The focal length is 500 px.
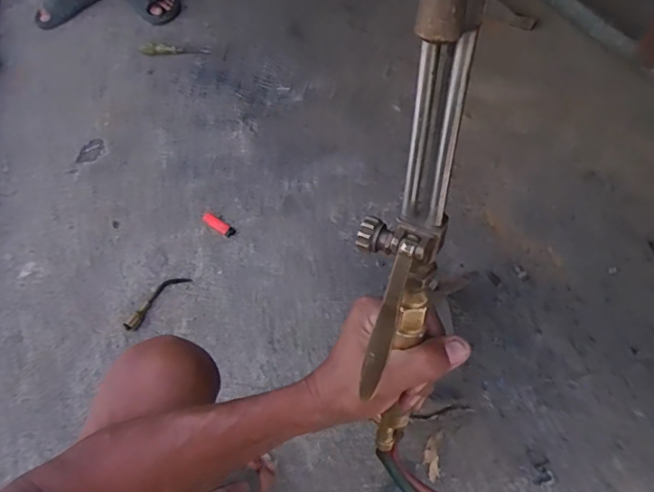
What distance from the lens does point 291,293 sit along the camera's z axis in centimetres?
99.9

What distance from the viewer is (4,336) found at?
0.928 metres

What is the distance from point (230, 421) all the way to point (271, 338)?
0.577 metres

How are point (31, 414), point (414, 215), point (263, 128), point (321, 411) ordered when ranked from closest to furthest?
point (414, 215)
point (321, 411)
point (31, 414)
point (263, 128)

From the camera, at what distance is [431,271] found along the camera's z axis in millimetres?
296

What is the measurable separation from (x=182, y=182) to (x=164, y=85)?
13.46 inches

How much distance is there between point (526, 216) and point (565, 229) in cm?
8.8

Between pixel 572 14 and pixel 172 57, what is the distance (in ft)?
3.799

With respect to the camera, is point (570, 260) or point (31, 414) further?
point (570, 260)

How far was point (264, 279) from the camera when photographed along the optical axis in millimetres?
1016

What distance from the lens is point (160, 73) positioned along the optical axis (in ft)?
4.383

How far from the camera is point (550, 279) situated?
105.2 centimetres

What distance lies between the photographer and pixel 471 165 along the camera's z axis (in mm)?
1138

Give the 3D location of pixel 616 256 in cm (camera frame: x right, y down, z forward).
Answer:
(62.1, 2.2, 108.2)

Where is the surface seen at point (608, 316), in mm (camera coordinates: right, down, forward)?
(566, 143, 1014)

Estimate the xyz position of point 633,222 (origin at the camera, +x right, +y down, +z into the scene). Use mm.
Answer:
(684, -51, 1125)

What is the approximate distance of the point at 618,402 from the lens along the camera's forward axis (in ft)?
3.034

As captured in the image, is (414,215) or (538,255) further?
(538,255)

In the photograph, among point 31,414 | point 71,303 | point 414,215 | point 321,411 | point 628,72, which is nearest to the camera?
point 414,215

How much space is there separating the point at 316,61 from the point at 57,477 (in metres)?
1.255

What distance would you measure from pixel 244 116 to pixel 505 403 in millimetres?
874

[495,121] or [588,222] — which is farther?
[495,121]

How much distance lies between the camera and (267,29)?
1465mm
